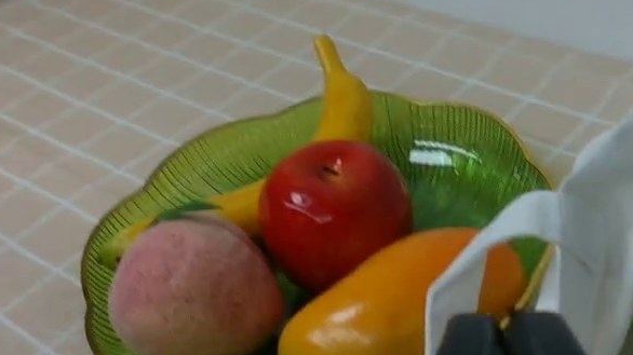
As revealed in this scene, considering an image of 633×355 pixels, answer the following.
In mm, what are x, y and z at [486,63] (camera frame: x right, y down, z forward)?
(117, -80, 670)

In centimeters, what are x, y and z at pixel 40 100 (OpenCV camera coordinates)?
(-18.4, -5.3, 69.2)

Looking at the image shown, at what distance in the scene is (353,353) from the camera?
0.408 metres

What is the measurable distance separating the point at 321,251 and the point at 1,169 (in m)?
0.265

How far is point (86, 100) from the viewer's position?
68.7 centimetres

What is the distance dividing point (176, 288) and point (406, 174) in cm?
17.0

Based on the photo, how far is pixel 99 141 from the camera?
2.105 ft

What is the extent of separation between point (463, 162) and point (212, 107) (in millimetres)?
204

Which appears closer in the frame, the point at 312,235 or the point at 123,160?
the point at 312,235

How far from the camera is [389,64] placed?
68.5 centimetres

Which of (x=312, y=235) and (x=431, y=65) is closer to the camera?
(x=312, y=235)

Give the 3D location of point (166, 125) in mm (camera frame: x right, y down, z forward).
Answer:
(-96, -34, 653)

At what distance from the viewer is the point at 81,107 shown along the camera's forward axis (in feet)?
2.230

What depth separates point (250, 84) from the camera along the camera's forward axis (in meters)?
0.688

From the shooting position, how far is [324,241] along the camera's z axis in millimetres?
445

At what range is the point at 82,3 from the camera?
813 mm

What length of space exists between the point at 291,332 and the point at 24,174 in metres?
0.261

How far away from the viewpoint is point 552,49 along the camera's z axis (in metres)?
0.675

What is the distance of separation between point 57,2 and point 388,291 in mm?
507

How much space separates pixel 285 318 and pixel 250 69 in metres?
0.287
